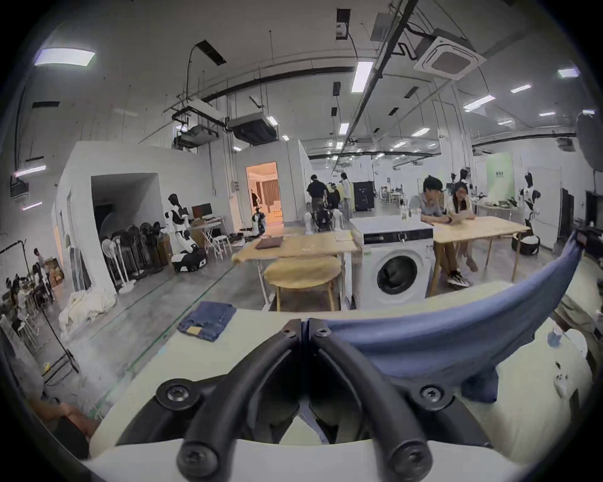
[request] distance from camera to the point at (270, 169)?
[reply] 6.115m
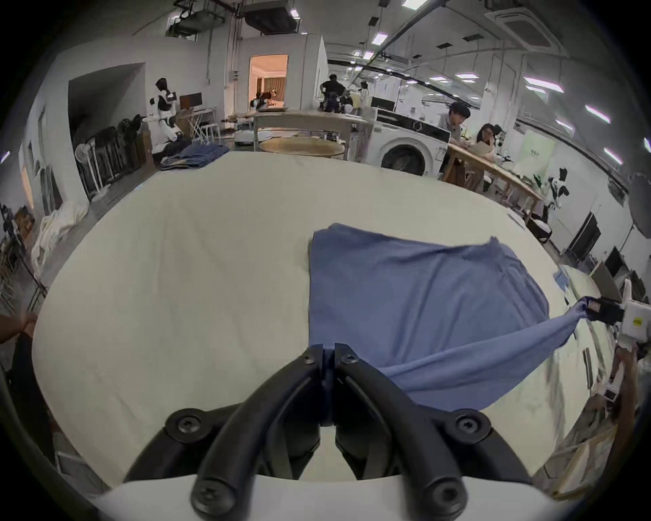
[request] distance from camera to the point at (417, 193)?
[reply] 0.630m
